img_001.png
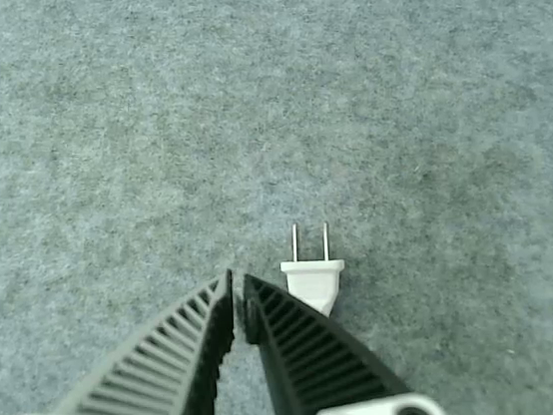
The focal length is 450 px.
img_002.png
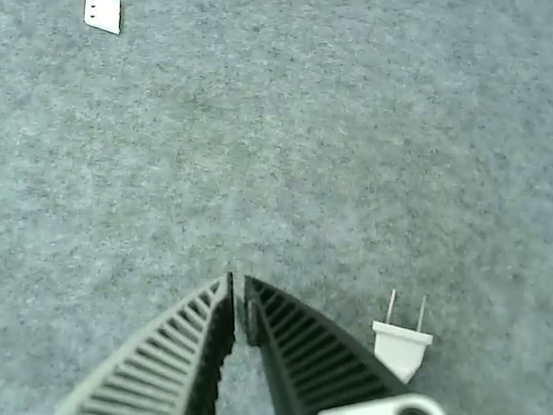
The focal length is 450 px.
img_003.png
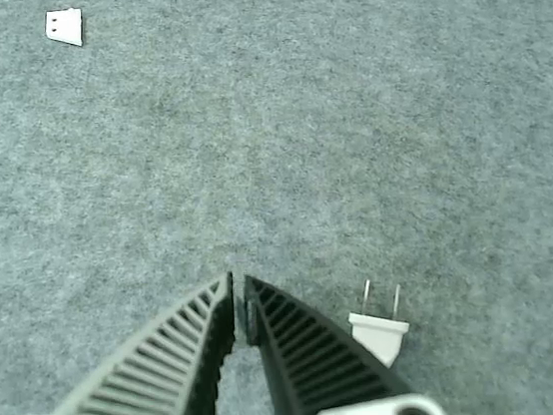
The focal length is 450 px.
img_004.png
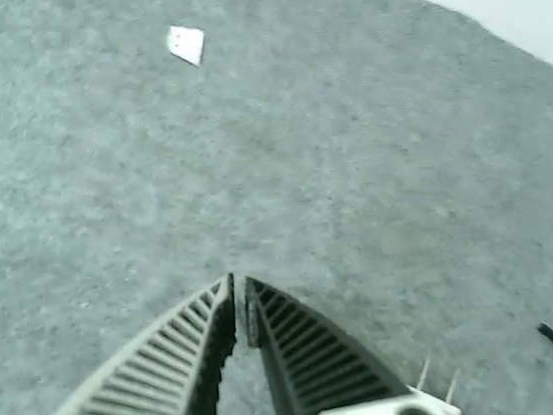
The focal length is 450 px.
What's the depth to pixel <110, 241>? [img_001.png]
about 18 cm
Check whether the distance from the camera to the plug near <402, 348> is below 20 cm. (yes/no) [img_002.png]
yes
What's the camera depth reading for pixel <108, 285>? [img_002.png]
about 18 cm
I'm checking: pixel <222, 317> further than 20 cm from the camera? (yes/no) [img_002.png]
no
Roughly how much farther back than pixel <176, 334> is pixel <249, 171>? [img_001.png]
about 9 cm
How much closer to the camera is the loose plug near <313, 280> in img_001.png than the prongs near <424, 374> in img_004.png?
4 cm
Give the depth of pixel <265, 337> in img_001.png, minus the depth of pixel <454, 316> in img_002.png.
-8 cm
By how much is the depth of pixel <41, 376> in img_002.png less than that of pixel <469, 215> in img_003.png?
4 cm
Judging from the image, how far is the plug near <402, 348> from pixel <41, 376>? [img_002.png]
about 13 cm
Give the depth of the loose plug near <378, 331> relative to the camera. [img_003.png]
about 17 cm
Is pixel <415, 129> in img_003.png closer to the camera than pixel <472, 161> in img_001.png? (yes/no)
no
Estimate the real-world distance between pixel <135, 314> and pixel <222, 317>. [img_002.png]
about 8 cm
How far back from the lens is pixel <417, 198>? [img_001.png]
about 19 cm
